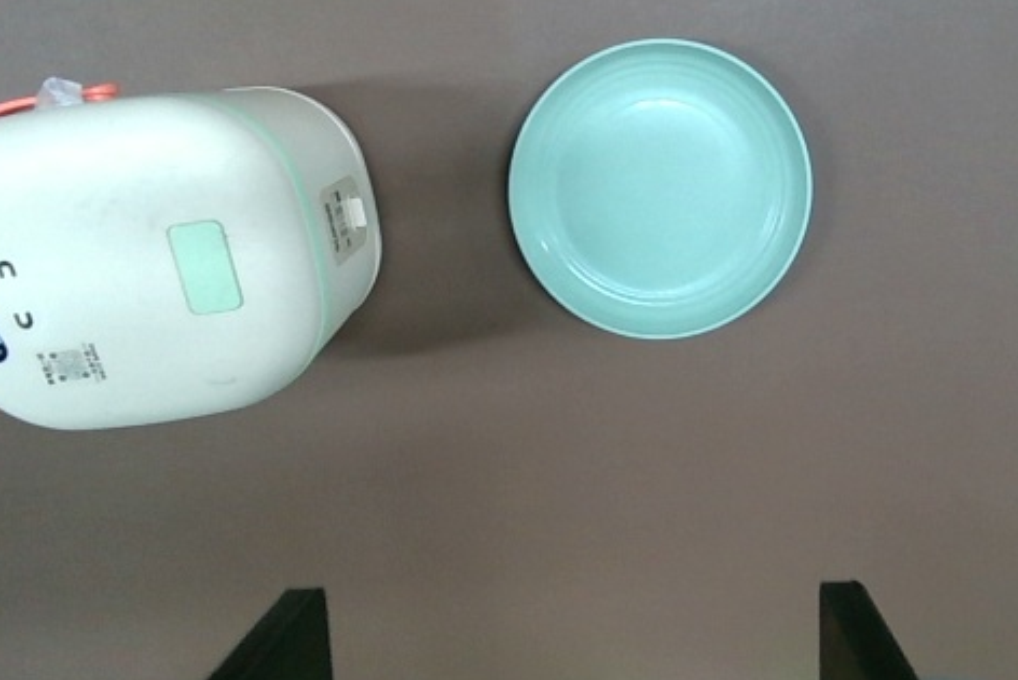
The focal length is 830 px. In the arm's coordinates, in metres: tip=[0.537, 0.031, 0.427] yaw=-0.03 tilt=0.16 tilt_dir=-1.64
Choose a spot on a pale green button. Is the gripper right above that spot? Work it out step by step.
Pale green button: pixel (201, 253)
Where the gripper would land: (626, 186)
Offset right in the image ≈ -0.196 m
Offset up in the image ≈ 0.003 m
Image right, in the arm's axes = (cos(yaw), sin(yaw)) = (cos(-0.03), sin(-0.03)) = (1.000, -0.030)
Image up, in the arm's axes = (-sin(yaw), cos(yaw)) = (0.030, 1.000)
Move = offset right × image right + offset up × image up = -0.196 × (1.000, -0.030) + 0.003 × (0.030, 1.000) = (-0.196, 0.009) m
Goal = tip + move = (0.537, 0.031) + (-0.196, 0.009) = (0.341, 0.040) m
Distance to move = √((-0.196)² + 0.009²) = 0.196 m
Lined up (within 0.02 m)? 0.196 ≥ 0.02, so no
